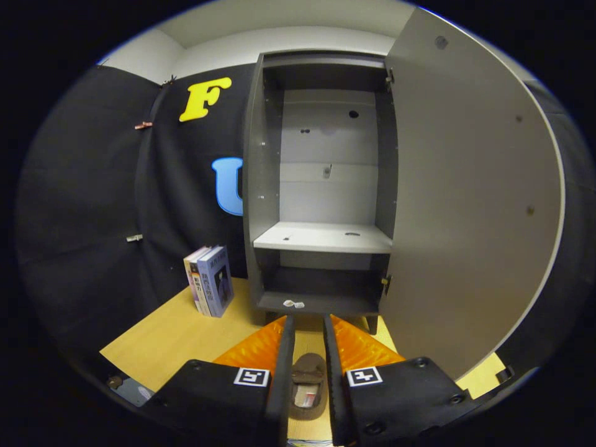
need distance the shoe cabinet near (321, 186) to the wooden table near (169, 347)
I need it in m.
0.759 m

camera to the wooden table near (169, 347) distance pls
I need it in m.
0.363 m

Find the distance between the spot at pixel (270, 243) and the camera. I need it in m.
0.446 m

From the camera's point of view, how much farther is the light shelf near (323, 237) than the spot at pixel (247, 199), in m?
0.082 m

So how far away from us is the spot at pixel (319, 265) in this picture, in m?
0.735 m

Let me know how far beyond the spot at pixel (303, 311) the shoe cabinet near (321, 186) sits along the viewing direction. I need it in m.
0.245 m

Which of these is closer to the viewer: the spot at pixel (416, 138) or the spot at pixel (172, 315)?
The spot at pixel (416, 138)

What's the camera's distance to the spot at pixel (356, 267), in m?
0.716 m

